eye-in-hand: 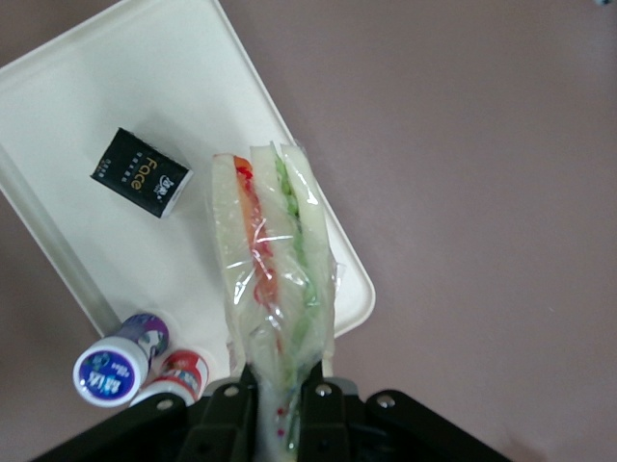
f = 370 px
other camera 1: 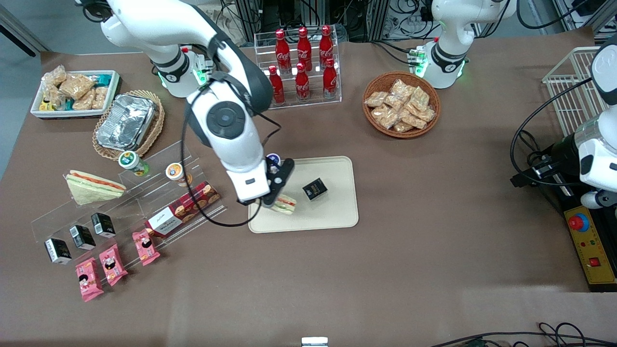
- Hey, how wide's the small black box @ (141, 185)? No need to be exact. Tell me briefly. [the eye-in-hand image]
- It measures about 52 millimeters.
